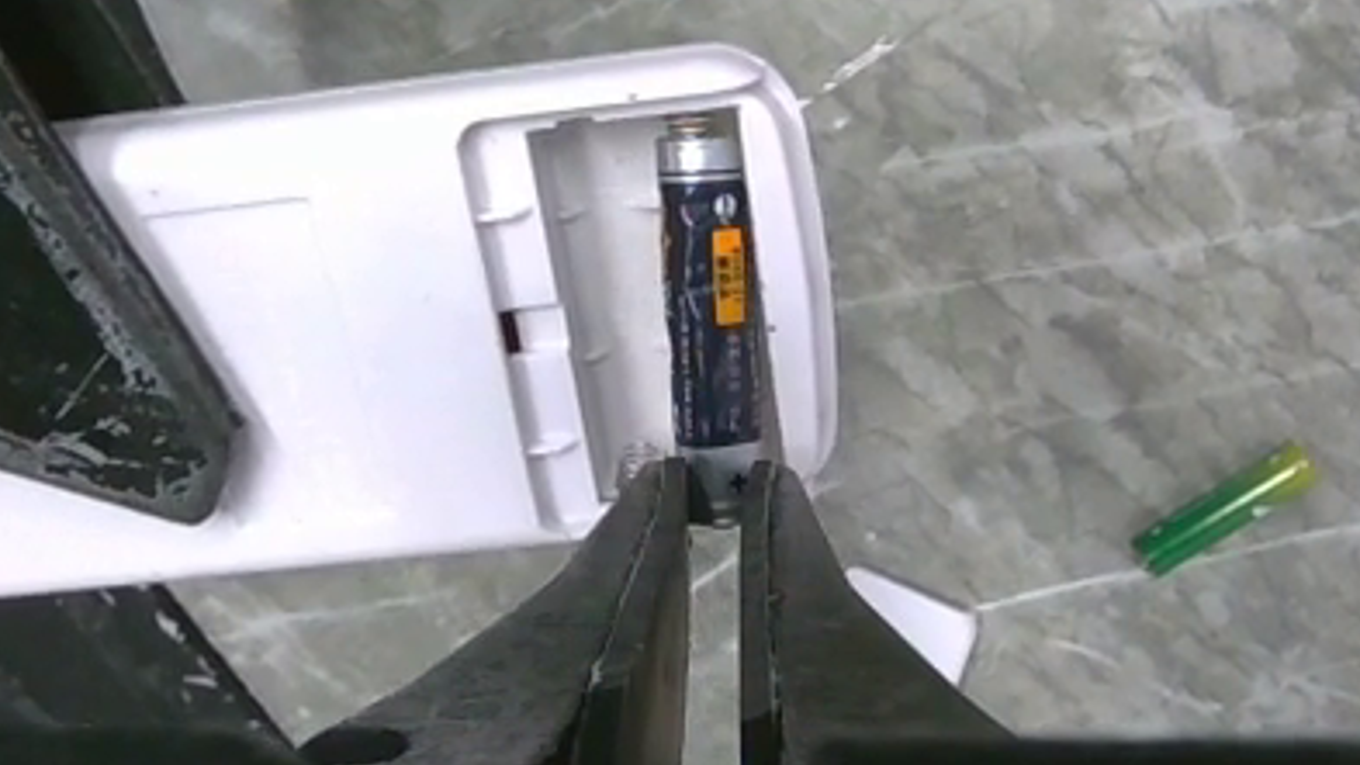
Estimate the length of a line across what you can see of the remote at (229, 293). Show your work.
Actual span ≈ 5.5 cm
Endpoints: (207, 108), (264, 569)
Span in pixels = √((264 - 207)² + (569 - 108)²) = 465 px
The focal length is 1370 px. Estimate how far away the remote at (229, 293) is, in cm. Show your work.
Distance from the camera = focal length × actual span / span in pixels = 1370 × 5.5 / 465 = 16.2 cm
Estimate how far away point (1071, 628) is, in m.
0.324
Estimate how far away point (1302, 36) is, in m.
0.295
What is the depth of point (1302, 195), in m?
0.302
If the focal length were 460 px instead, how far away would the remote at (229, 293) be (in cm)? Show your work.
Distance from the camera = focal length × actual span / span in pixels = 460 × 5.5 / 465 = 5.4 cm
